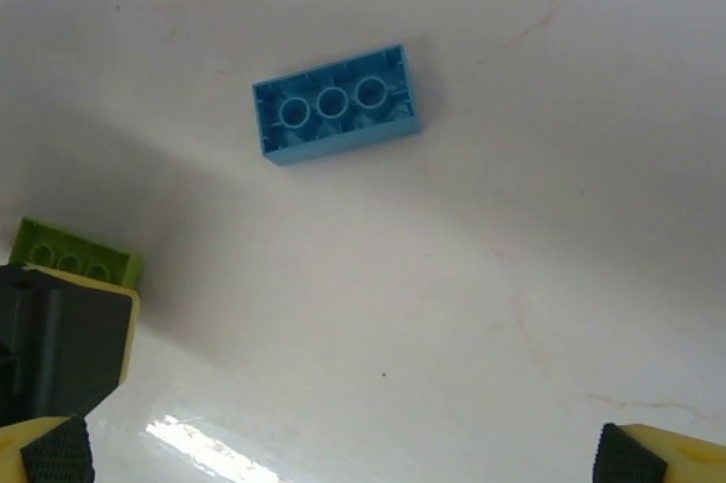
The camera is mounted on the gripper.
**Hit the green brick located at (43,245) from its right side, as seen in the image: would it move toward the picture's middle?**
No.

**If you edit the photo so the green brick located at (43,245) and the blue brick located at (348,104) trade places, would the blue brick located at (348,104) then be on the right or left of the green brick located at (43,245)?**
Left.

